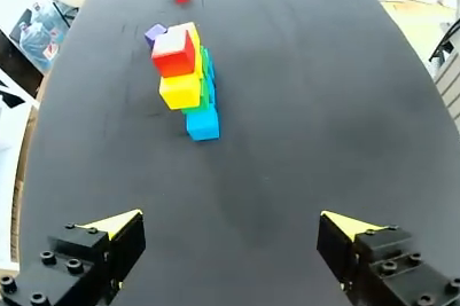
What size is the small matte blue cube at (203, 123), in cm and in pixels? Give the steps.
Actual size ≈ 3.5 cm
Opposite edges: (186, 126), (218, 122)
Size in pixels = √((218 - 186)² + (126 - 122)²) = 32 px
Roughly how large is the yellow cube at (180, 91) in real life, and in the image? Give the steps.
Actual size ≈ 3.5 cm
Opposite edges: (161, 94), (199, 89)
Size in pixels = √((199 - 161)² + (94 - 89)²) = 38 px
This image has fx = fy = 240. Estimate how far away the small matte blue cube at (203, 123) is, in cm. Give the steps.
Distance = focal length × actual size / size in pixels = 240 × 3.5 / 32 = 26.2 cm
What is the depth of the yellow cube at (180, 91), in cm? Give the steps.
Distance = focal length × actual size / size in pixels = 240 × 3.5 / 38 = 22.1 cm
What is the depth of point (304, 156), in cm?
25.4
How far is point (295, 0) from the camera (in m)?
0.38
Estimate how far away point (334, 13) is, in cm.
35.4
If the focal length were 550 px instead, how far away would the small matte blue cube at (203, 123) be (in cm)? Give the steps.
Distance = focal length × actual size / size in pixels = 550 × 3.5 / 32 = 60.2 cm
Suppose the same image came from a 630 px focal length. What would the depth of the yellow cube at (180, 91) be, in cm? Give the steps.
Distance = focal length × actual size / size in pixels = 630 × 3.5 / 38 = 58.0 cm
